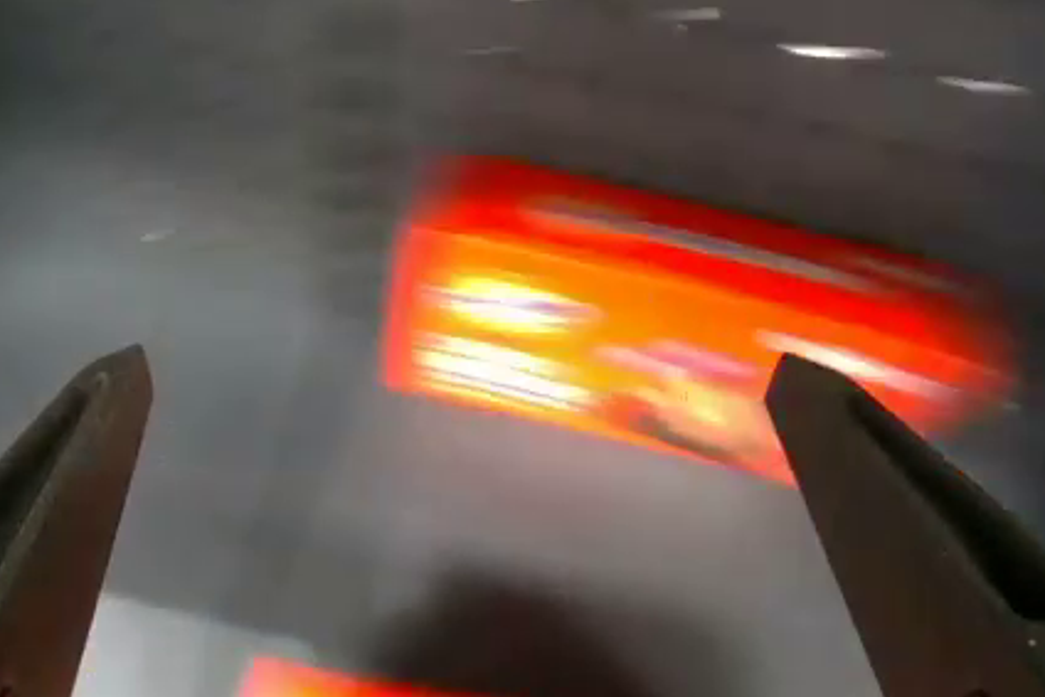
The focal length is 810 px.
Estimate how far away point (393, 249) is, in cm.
37.0
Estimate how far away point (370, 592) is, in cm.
32.8
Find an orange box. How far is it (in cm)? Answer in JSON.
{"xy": [605, 304], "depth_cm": 32.6}
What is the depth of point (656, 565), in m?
0.350
